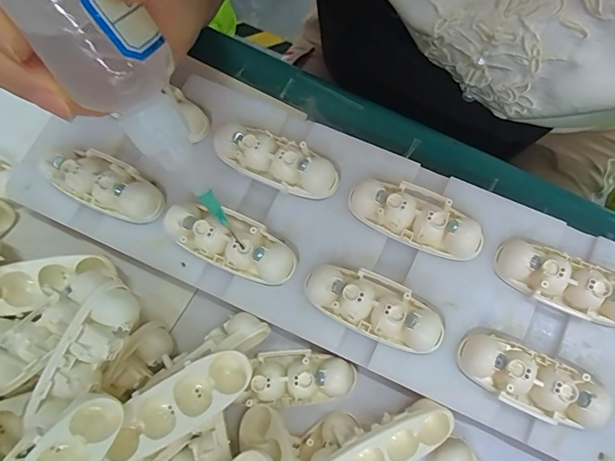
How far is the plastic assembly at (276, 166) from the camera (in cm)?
21.1
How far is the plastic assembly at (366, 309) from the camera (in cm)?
19.3
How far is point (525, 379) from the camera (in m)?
0.173
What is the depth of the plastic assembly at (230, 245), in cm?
20.1
